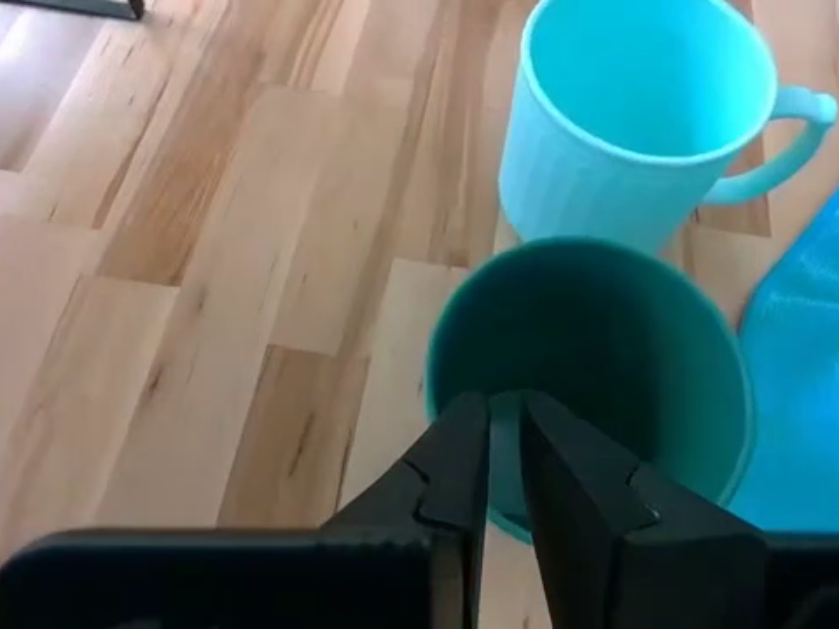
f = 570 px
**Question:** Teleop check — nudging the hand 70 millimetres forward, would it still be short of the light turquoise mug located at 649,93? Answer in JSON.
**Answer:** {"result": true}

**Question:** From the tips of the fingers, how far forward along the approach axis is the teal cup located at 579,322 (mm)? A rough figure will do. Answer in JSON.
**Answer:** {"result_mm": 52}

**Question:** Estimate the left/right move needed to align the gripper with the light turquoise mug located at 649,93. In mm, please. A rough figure will do. Answer in JSON. Count right as positive.
**Answer:** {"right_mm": 65}

**Question:** What horizontal-and-vertical displacement aligns the gripper with the teal cup located at 579,322 (mm)? A rough figure will do. Answer in JSON. Use signs: + is right and up.
**Answer:** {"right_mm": 23, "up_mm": 1}

